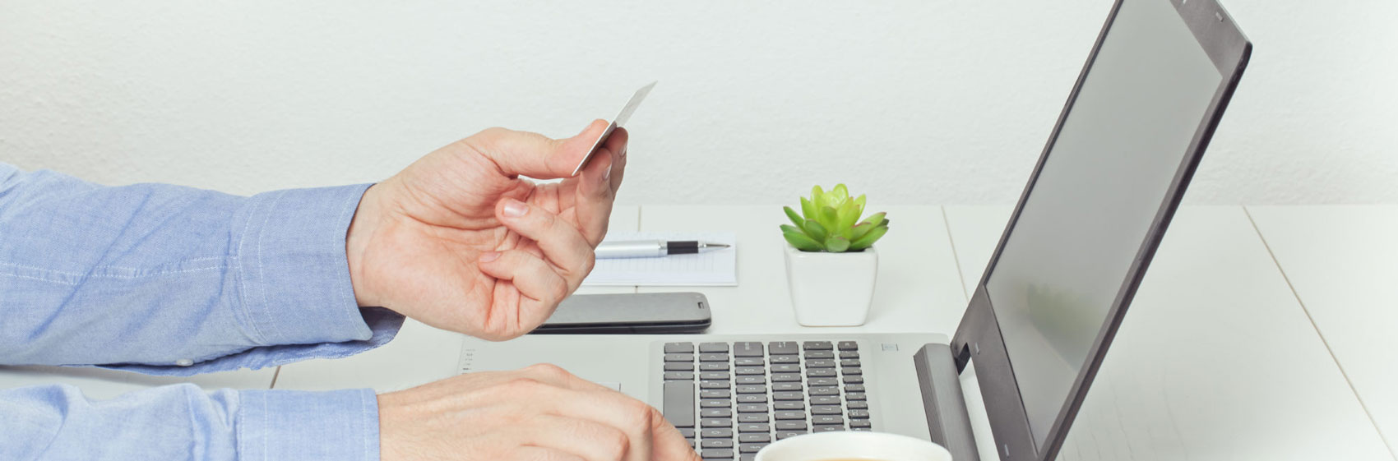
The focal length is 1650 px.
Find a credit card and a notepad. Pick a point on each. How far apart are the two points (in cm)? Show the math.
Credit card: at (617, 123), depth ≈ 80.8 cm
Notepad: at (670, 265), depth ≈ 108.0 cm
Gap in the image plane ≈ 7.8 cm
Depth gap = 108.0 - 80.8 = 27.2 cm
Straight-line distance = √(gap in the image plane² + depth gap²) = √(7.8² + 27.2²) = 28.3 cm
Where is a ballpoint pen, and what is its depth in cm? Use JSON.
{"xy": [653, 247], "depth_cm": 108.4}
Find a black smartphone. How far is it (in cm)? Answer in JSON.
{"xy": [629, 315], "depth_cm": 98.7}
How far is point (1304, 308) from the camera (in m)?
1.025
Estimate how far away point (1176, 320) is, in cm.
100.8
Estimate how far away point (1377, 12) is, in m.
1.187
